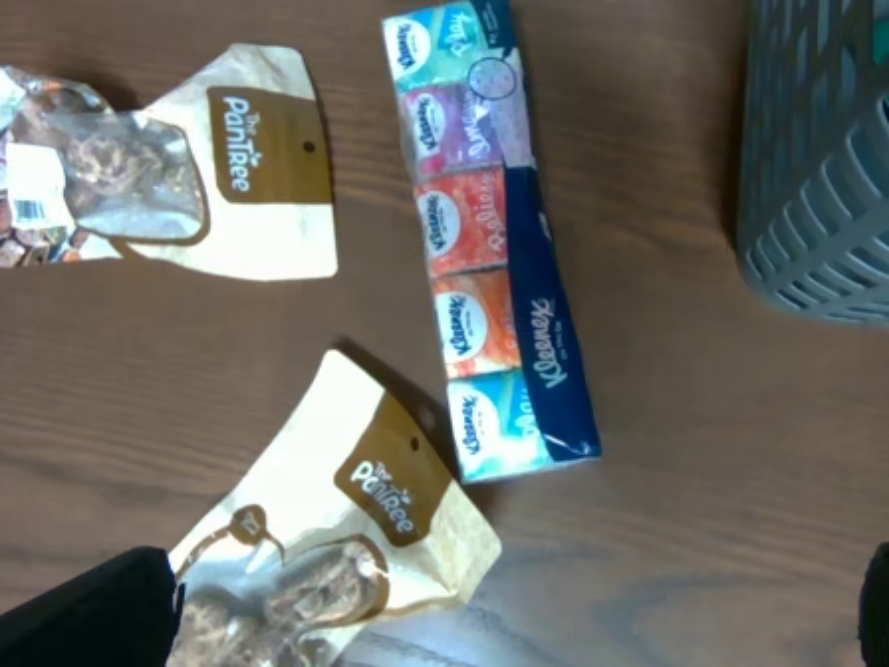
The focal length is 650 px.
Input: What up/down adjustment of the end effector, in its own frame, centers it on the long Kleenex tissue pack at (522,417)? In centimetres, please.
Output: Down: 9.6 cm
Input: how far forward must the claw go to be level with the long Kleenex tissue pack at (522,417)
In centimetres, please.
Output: ~20.6 cm
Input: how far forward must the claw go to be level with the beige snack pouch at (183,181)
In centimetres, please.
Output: ~31.1 cm
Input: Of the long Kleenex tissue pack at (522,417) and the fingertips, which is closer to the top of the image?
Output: The long Kleenex tissue pack at (522,417)
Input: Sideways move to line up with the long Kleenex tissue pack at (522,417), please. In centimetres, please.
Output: Right: 2.1 cm
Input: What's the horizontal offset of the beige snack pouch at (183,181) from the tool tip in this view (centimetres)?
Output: Left: 17.4 cm
